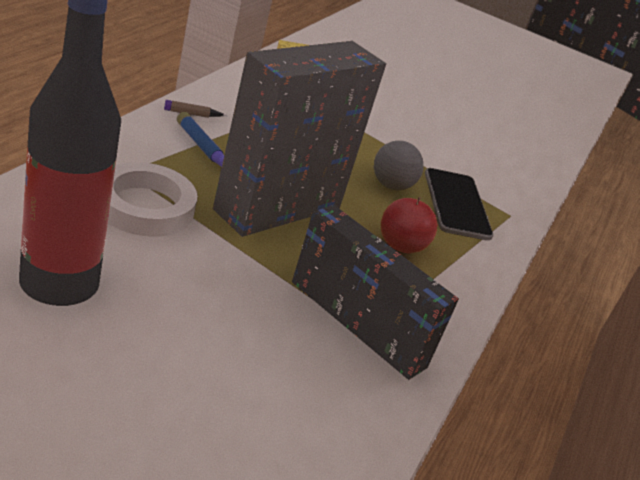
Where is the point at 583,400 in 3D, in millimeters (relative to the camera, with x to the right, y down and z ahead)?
(547, 333, 1739)

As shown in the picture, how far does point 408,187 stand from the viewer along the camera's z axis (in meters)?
1.11

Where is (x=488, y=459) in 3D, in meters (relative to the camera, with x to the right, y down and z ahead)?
(0.333, 0.434, 1.657)

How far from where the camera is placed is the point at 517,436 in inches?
68.13

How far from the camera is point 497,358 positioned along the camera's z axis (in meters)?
1.92

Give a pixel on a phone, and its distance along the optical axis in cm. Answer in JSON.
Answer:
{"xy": [458, 204], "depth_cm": 113.0}

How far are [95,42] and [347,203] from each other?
471 mm

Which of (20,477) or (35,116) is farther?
(35,116)

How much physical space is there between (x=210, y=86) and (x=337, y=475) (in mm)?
704

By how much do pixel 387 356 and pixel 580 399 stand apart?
1094 millimetres

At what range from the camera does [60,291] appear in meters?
0.79

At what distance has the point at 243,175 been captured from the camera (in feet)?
3.04

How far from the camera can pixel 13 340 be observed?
0.74 meters

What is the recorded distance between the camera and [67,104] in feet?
2.24

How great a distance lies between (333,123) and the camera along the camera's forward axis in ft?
3.10

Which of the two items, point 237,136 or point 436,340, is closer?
point 436,340

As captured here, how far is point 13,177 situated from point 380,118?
583 millimetres

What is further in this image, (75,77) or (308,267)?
(308,267)
